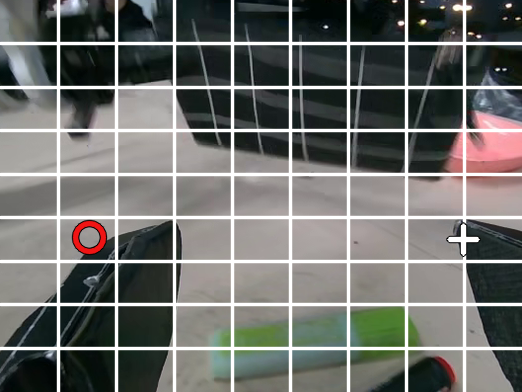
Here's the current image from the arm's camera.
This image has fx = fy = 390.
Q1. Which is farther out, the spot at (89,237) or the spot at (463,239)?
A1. The spot at (89,237)

